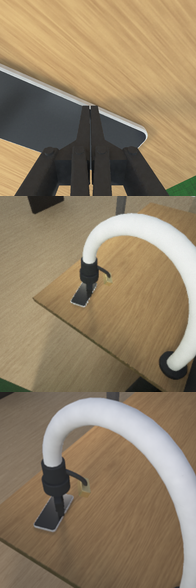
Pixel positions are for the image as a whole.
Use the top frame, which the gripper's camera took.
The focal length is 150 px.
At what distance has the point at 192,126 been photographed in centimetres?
14.5

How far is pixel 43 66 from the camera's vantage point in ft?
0.37

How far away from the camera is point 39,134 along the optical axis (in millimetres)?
136

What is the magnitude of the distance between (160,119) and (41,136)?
114 millimetres

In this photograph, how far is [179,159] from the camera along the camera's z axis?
167 mm

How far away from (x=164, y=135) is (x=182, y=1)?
4.45 inches

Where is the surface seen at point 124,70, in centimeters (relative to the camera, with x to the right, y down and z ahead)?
(2.0, -2.2, 11.6)

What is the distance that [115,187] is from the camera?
0.635 ft

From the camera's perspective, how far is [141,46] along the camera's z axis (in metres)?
0.11

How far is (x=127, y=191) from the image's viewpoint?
75 millimetres

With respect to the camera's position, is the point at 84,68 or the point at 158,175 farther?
the point at 158,175

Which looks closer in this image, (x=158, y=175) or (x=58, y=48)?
(x=58, y=48)

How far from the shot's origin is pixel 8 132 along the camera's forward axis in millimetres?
135

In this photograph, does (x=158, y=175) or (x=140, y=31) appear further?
(x=158, y=175)

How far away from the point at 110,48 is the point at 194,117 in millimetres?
101

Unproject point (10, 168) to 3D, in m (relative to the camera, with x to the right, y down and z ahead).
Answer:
(-0.110, 0.088, 0.174)

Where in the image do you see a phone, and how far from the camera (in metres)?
(38, 112), 0.124 metres

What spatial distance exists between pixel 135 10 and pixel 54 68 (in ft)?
0.23
